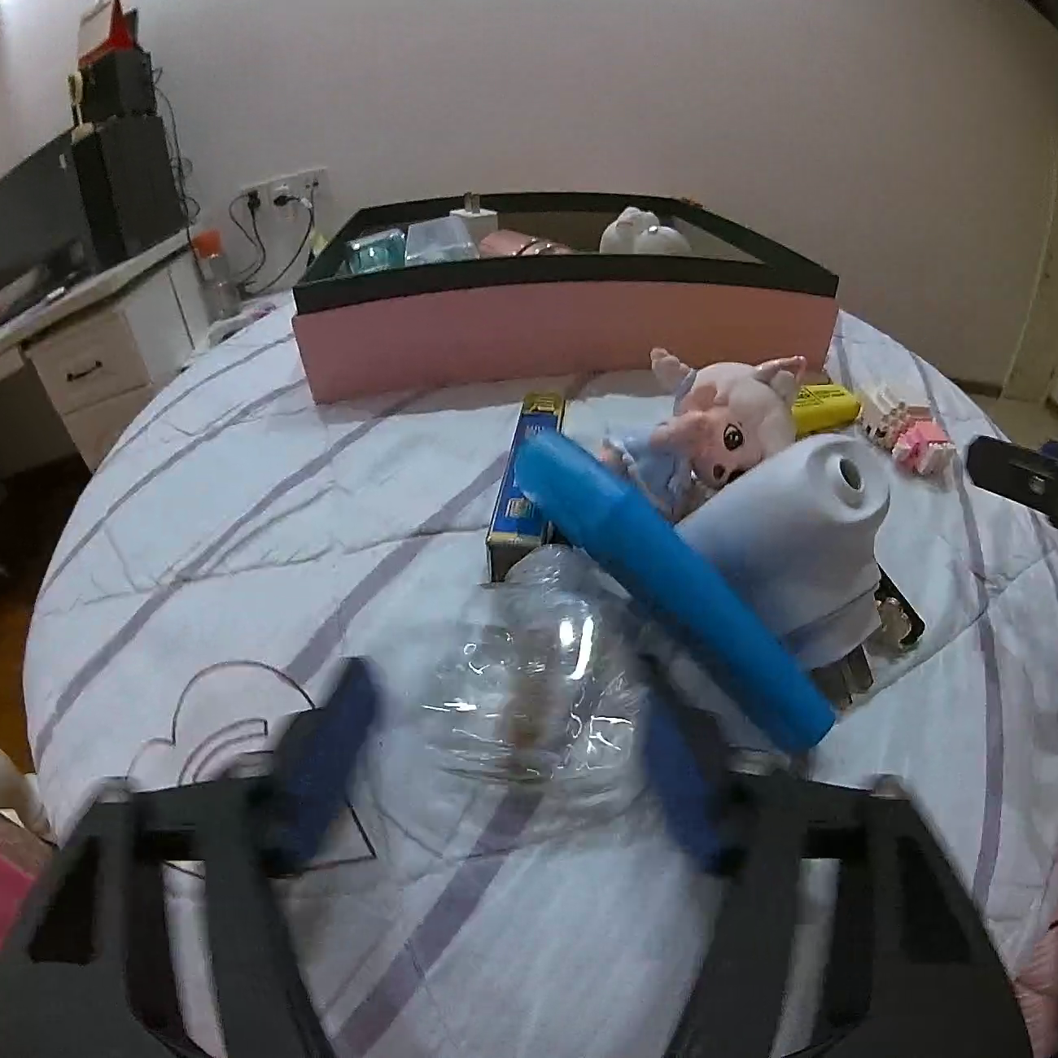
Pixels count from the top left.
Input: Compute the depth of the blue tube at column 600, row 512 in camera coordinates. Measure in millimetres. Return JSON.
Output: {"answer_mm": 112}
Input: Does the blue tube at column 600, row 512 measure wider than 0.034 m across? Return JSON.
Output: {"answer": false}
